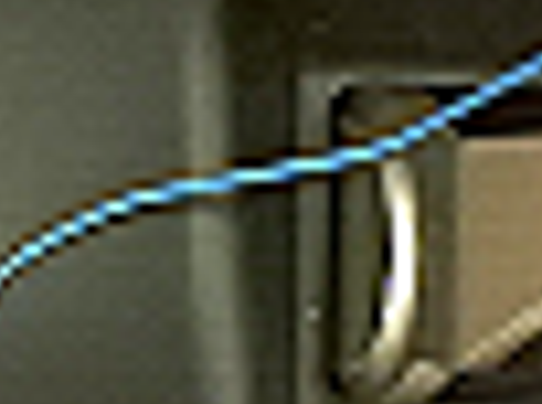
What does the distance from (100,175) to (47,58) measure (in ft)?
0.169

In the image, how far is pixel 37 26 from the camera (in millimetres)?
387

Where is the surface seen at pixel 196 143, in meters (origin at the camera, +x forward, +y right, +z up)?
(0.398, -0.031, 0.024)

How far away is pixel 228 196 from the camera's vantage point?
390 mm

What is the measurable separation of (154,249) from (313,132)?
3.11 inches

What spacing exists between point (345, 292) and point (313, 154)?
54mm

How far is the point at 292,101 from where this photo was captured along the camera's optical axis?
39.6cm

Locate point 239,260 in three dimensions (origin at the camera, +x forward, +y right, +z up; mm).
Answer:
(390, -13, -24)

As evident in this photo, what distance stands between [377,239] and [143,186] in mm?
102

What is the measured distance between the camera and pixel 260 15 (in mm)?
409

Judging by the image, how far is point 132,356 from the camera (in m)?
0.385

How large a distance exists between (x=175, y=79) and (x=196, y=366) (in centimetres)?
11.8

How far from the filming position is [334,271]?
37.2 cm

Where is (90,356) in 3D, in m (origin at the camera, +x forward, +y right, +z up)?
(0.381, -0.073, -0.062)

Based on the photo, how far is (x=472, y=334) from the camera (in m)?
0.310

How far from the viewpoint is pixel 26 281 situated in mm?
375

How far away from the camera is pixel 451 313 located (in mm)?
315

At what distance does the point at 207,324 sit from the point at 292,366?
0.038 metres
